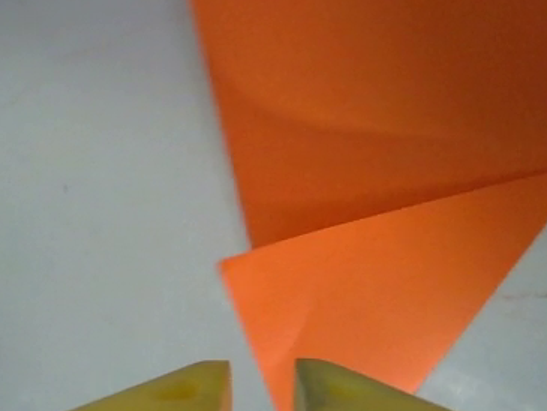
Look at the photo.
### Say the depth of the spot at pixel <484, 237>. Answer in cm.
about 15.7cm

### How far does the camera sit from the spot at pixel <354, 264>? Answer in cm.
about 17.7cm

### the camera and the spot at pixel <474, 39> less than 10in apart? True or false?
true

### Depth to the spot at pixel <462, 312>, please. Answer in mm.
about 164mm

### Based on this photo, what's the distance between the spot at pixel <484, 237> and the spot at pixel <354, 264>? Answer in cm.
about 3.9cm

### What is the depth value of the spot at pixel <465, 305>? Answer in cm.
about 16.3cm

